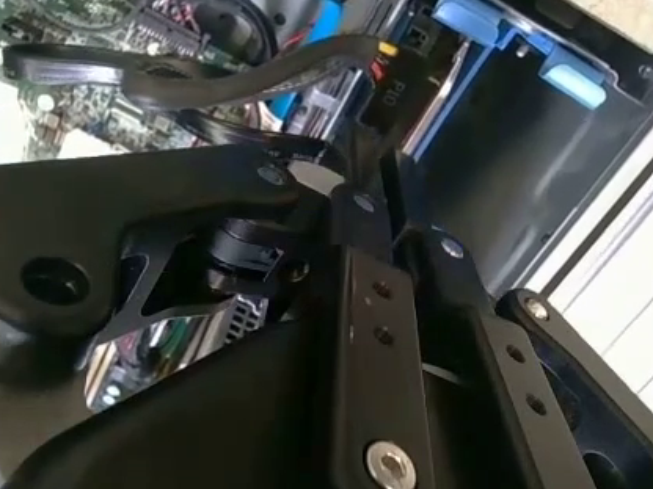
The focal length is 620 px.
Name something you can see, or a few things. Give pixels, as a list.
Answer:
- black wire connector (390, 82)

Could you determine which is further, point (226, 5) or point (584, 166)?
point (226, 5)

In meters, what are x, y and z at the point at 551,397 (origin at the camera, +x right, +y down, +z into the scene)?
(0.032, 0.021, 0.088)

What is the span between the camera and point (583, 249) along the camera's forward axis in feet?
0.545

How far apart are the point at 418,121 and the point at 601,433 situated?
3.72 inches

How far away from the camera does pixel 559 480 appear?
73 millimetres

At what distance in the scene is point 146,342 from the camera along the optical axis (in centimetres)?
31.6

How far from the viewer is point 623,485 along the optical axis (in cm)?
9.5

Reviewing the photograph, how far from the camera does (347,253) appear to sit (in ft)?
0.322

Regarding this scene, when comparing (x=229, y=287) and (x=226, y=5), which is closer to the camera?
(x=229, y=287)

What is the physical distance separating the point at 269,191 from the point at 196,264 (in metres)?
0.017

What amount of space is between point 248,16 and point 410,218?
0.189 meters

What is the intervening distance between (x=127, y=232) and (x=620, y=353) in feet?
1.186

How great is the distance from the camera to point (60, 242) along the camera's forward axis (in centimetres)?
7.7

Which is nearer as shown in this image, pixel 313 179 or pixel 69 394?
pixel 69 394

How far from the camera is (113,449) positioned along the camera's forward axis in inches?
2.52

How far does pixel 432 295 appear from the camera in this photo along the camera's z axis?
111 millimetres

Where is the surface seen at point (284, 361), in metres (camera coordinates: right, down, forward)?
(-0.005, 0.015, 0.085)
